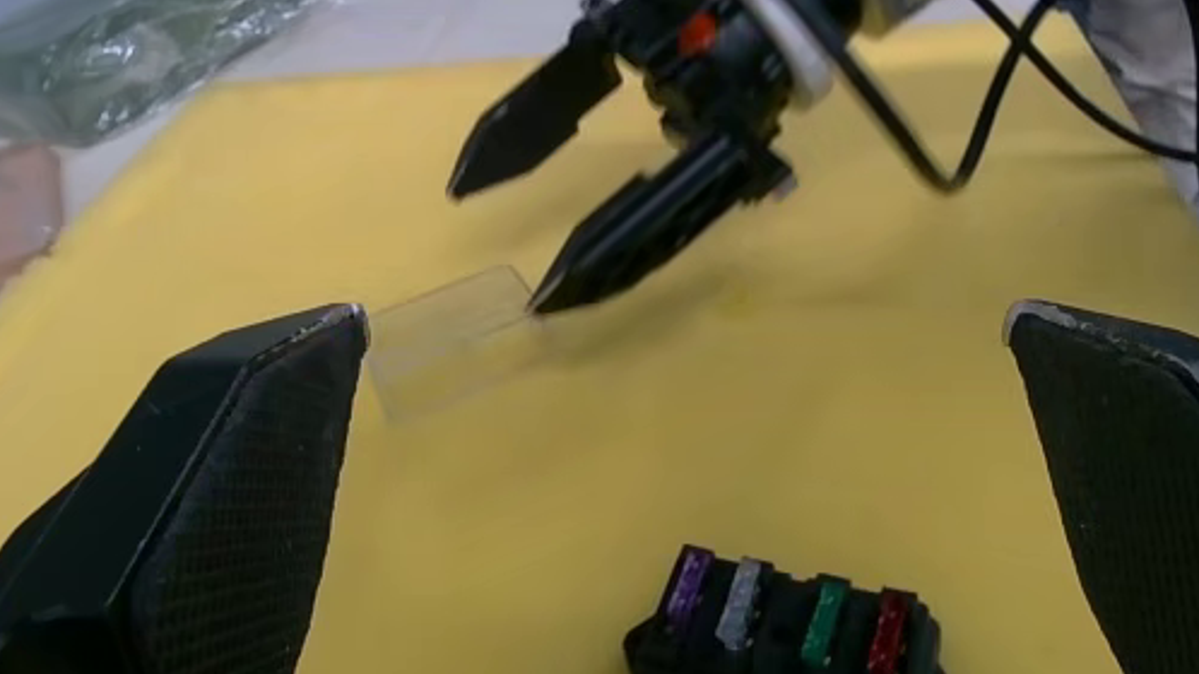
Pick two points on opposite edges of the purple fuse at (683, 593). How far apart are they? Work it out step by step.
Actual span ≈ 2.1 cm
Opposite edges: (669, 631), (700, 548)
Apparent span = √((700 - 669)² + (631 - 548)²) = 89 px
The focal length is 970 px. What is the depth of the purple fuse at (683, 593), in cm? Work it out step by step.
Distance = focal length × actual span / apparent span = 970 × 2.1 / 89 = 22.9 cm
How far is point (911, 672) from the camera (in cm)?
19.7
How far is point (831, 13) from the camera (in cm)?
29.1
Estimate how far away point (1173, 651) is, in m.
0.074
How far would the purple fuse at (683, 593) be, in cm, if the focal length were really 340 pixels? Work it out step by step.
Distance = focal length × actual span / apparent span = 340 × 2.1 / 89 = 8.0 cm
